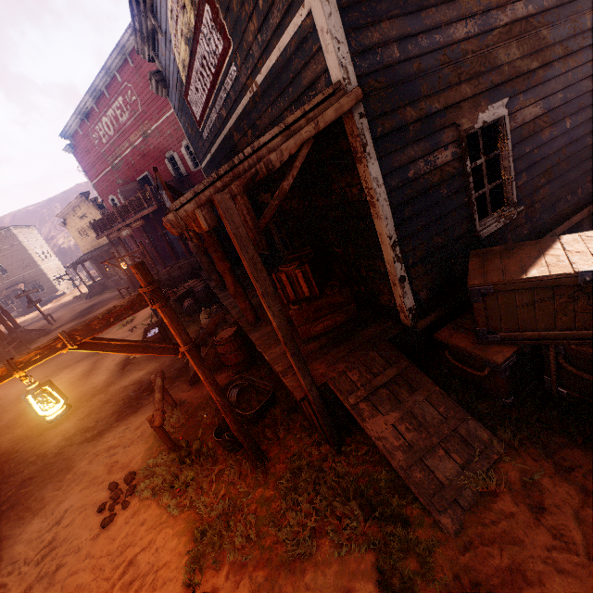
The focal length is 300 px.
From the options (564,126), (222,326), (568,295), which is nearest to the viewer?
(568,295)

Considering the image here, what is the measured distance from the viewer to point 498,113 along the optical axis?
4152 millimetres

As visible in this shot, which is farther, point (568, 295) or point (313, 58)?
point (313, 58)

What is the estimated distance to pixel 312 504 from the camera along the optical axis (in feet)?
12.0

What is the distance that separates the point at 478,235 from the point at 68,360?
53.7 feet

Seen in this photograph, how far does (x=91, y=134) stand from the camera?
22016mm

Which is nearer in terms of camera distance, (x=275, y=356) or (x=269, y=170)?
(x=269, y=170)

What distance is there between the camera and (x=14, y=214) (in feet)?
260

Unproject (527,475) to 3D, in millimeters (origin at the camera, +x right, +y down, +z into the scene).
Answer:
(2213, 1716, 2838)

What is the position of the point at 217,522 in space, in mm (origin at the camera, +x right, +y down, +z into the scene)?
(-1041, 2963, 3895)

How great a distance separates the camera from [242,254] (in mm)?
3016

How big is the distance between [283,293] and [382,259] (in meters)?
1.78

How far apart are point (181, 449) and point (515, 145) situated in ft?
24.3

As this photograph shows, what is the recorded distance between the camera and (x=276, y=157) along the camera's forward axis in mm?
2941

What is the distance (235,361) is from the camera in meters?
6.72

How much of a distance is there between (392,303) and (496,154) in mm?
2699

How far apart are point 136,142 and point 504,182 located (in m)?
22.2

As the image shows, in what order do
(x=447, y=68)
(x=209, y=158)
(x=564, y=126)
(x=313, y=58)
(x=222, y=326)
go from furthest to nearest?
1. (x=209, y=158)
2. (x=222, y=326)
3. (x=564, y=126)
4. (x=447, y=68)
5. (x=313, y=58)

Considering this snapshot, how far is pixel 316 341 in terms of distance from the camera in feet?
16.4

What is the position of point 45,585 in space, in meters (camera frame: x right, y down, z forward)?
(-3.46, 3.98, 4.09)

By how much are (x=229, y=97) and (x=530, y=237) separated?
20.7ft

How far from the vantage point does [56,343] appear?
2.95 metres

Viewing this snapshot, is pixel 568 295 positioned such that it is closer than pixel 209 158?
Yes
